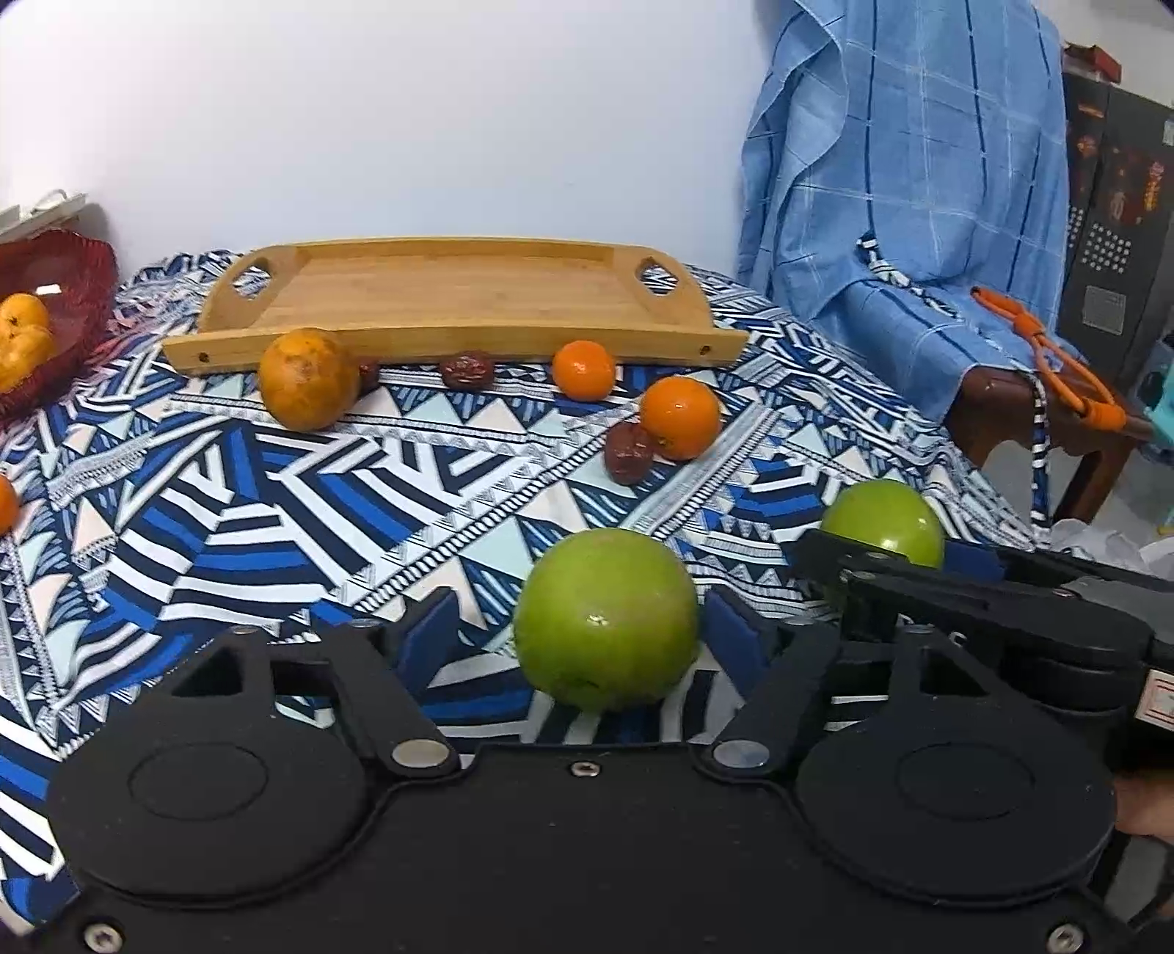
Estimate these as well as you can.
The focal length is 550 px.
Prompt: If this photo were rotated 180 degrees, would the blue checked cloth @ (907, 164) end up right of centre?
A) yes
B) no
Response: B)

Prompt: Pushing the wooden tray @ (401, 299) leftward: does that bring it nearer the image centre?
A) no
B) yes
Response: A)

